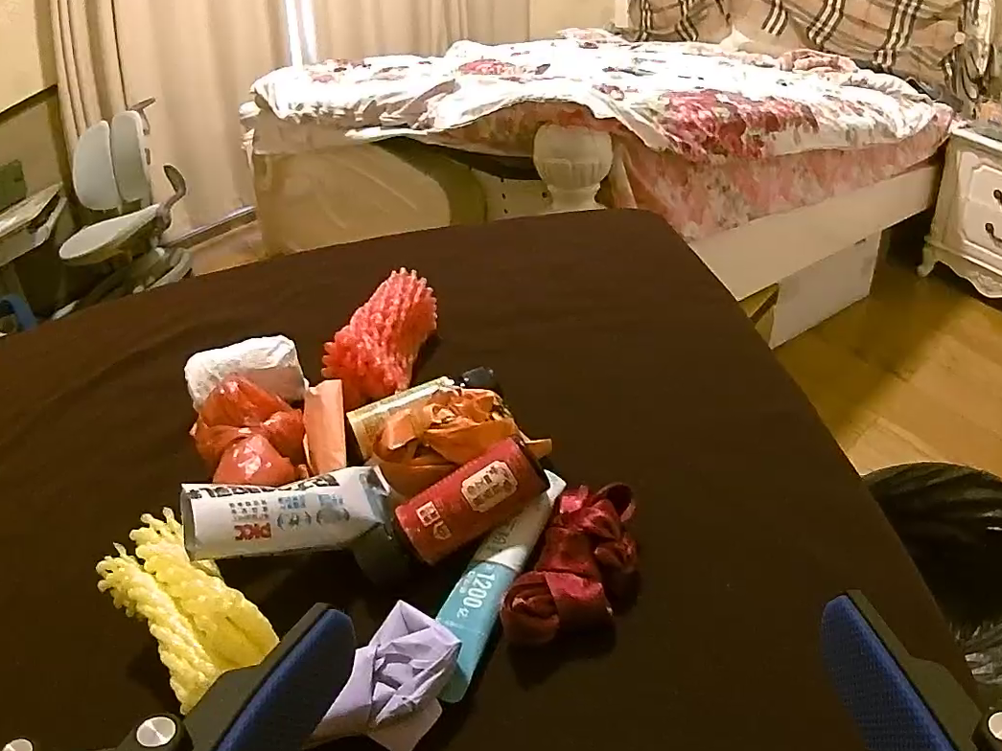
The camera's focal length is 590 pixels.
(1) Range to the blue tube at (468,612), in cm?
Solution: 17.1 centimeters.
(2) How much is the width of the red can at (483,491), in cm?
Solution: 2.2 centimeters.
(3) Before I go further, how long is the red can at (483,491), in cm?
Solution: 4.8 centimeters.
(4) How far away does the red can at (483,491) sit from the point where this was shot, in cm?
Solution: 18.4 centimeters.
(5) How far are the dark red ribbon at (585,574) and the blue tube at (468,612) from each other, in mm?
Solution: 38 millimeters.
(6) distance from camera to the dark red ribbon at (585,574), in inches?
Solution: 6.8 inches.
